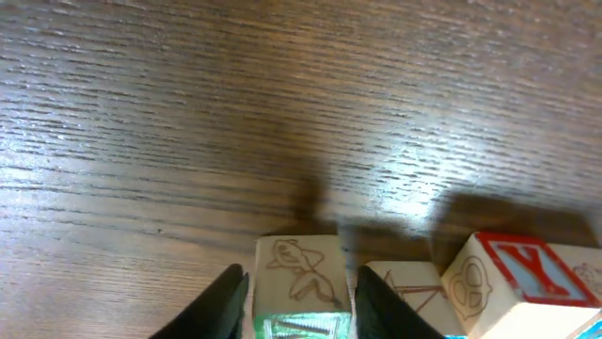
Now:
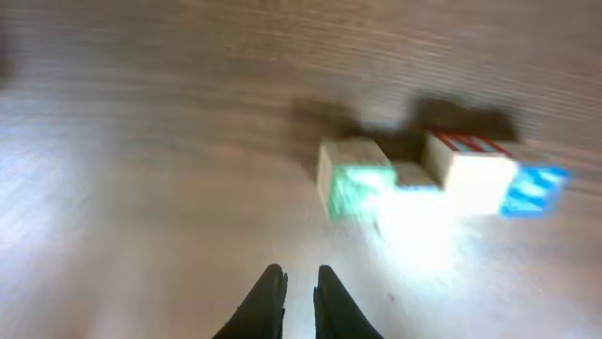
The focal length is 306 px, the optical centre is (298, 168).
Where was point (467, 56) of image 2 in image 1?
[543, 140]
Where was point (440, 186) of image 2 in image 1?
[478, 322]
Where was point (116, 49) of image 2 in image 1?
out of view
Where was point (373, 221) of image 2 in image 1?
hidden
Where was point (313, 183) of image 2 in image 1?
hidden
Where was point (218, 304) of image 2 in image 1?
out of view
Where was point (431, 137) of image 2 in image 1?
[470, 239]
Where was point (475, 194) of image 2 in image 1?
out of view
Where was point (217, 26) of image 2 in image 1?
[145, 96]
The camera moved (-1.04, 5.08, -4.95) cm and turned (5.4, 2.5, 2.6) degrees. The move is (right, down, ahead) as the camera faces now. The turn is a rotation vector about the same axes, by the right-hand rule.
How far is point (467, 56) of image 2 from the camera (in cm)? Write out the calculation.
In image 1: (543, 140)
Lens distortion: small
With the camera's turn undone = (543, 140) rotated by (-5.4, -2.5, -2.6) degrees = (520, 159)
Shift in y = 159 − 56 = 103 px
Pixels from centre = 159 − 168 = -9 px
Depth = (focal length × move down − pixels from centre × move ahead) ÷ shift = (306 × 5.08 − (-9) × (-4.95)) ÷ 103 = (1554.48 − 44.55) ÷ 103 = 1509.93 ÷ 103 = 14.7 cm
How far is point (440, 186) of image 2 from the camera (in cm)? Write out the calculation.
In image 1: (478, 322)
Lens distortion: small
With the camera's turn undone = (478, 322) rotated by (-5.4, -2.5, -2.6) degrees = (477, 347)
Shift in y = 347 − 186 = 161 px
Pixels from centre = 347 − 168 = 179 px
Depth = (focal length × move down − pixels from centre × move ahead) ÷ shift = (306 × 5.08 − 179 × (-4.95)) ÷ 161 = (1554.48 − (-886.05)) ÷ 161 = 2440.53 ÷ 161 = 15.2 cm
